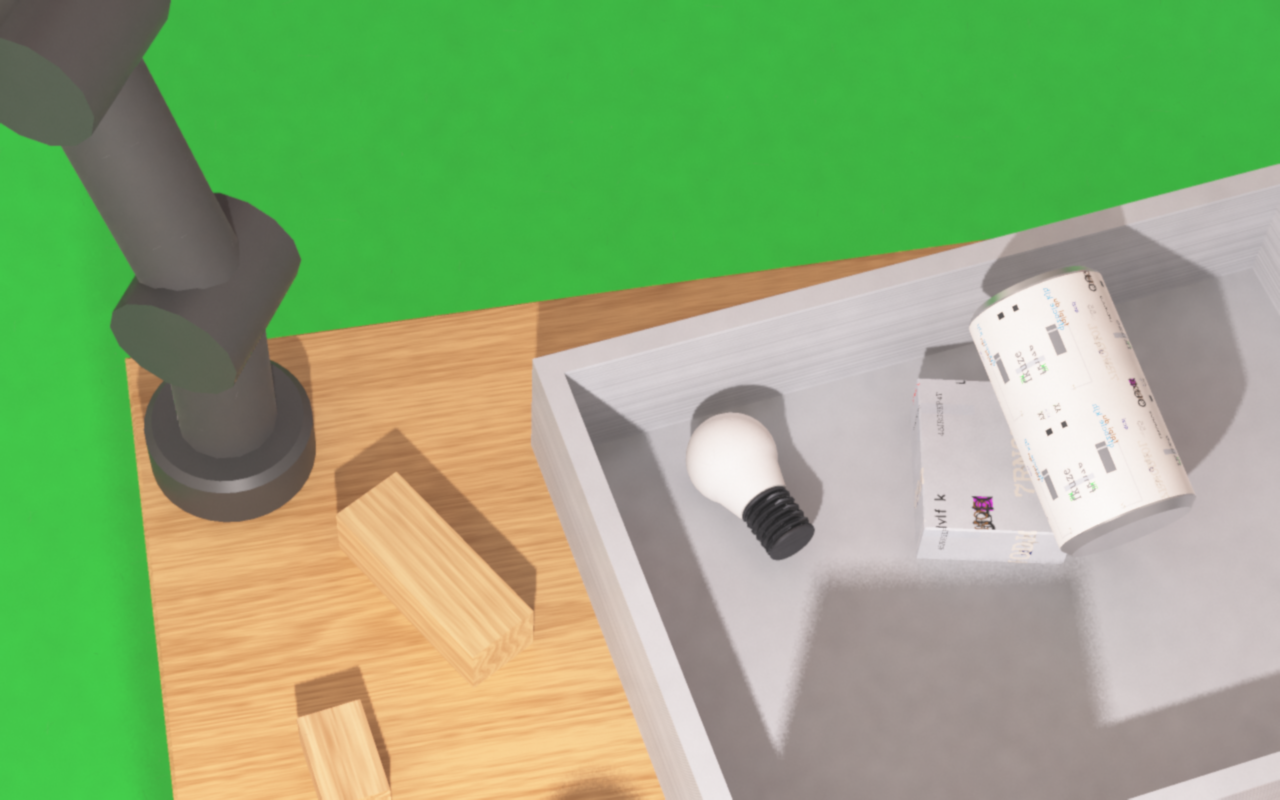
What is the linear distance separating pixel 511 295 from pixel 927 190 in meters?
0.41

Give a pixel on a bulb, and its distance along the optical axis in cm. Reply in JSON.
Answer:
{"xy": [747, 481], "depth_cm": 119.5}

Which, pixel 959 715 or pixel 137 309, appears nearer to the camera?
pixel 137 309

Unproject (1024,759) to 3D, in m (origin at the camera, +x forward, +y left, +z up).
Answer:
(1.162, -0.175, -0.164)

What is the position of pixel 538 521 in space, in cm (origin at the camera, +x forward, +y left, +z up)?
(122.3, 4.9, -5.8)

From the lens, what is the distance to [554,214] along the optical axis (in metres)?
2.38

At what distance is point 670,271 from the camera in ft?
7.72

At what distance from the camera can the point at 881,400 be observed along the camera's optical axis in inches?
49.85

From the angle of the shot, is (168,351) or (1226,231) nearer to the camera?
(168,351)

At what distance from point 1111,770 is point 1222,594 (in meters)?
0.11

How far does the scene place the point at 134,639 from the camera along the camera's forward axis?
6.959ft

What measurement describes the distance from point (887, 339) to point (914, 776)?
0.735 ft

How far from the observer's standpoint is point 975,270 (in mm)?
1230

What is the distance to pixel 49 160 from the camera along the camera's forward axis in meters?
2.39

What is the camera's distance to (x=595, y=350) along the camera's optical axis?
3.897 feet

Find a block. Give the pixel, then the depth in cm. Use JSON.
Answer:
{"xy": [435, 579], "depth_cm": 116.8}

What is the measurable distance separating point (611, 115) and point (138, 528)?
61.7cm

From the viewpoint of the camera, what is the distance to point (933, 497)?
1.20 metres

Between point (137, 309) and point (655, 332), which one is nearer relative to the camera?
point (137, 309)
